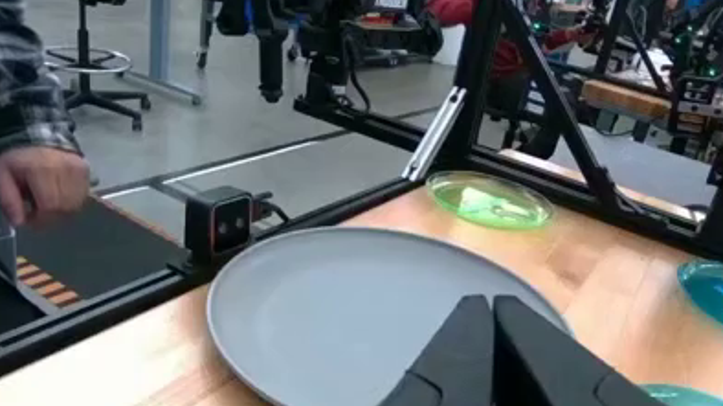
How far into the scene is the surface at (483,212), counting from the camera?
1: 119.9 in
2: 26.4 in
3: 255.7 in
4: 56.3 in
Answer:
2: 26.4 in
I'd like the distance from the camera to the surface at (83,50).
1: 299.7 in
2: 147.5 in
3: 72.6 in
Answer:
2: 147.5 in
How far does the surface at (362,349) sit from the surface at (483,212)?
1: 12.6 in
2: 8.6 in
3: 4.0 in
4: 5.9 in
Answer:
1: 12.6 in
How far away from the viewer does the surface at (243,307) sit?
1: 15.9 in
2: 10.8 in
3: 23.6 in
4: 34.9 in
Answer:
1: 15.9 in
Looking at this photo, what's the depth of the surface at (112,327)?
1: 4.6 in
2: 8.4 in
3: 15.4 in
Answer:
3: 15.4 in
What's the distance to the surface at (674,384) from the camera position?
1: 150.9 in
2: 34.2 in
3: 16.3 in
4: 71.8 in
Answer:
3: 16.3 in
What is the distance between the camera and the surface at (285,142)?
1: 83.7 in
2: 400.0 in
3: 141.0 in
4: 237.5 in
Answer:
3: 141.0 in
